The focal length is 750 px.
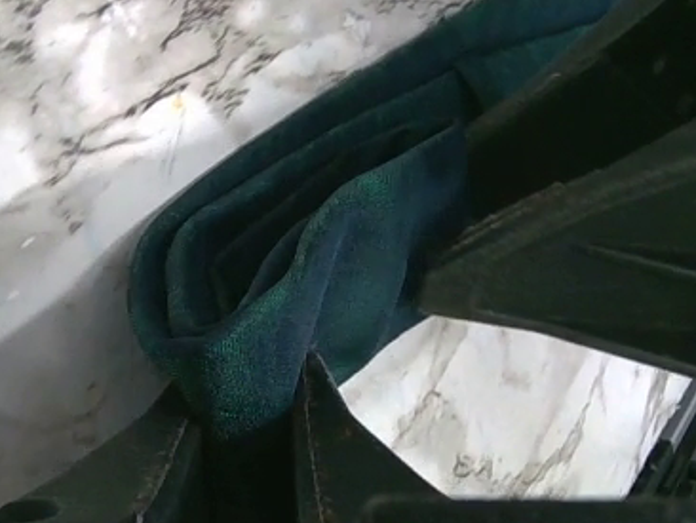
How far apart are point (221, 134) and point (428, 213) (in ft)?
0.174

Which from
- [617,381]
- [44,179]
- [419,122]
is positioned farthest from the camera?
[617,381]

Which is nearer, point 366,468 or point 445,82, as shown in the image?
point 366,468

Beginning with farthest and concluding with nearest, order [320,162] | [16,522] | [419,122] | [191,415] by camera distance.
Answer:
1. [419,122]
2. [320,162]
3. [191,415]
4. [16,522]

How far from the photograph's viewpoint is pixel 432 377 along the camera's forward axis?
24.3 centimetres

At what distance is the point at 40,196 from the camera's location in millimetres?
131

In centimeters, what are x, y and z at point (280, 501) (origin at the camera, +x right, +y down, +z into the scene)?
(-1.1, 3.9, 12.0)

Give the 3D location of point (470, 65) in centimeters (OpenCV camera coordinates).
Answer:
(3.7, -6.0, 23.4)

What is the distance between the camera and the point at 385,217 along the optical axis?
16.5 cm

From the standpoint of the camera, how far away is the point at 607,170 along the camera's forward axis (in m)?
0.158

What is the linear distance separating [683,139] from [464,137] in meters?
0.059

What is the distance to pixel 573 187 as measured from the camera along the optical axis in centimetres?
16.0

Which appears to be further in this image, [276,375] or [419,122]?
[419,122]

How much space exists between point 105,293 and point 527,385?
0.659 feet

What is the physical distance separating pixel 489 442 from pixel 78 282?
7.27 inches

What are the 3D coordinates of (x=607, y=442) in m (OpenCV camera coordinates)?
(0.129, 0.091, 0.380)

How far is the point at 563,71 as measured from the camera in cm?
19.4

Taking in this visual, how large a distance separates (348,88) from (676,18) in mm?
80

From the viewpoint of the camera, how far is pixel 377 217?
0.535 feet

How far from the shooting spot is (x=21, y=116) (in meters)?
0.127

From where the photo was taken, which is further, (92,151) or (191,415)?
(92,151)

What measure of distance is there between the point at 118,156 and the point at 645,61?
13.1 centimetres

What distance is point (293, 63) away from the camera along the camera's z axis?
0.180 metres
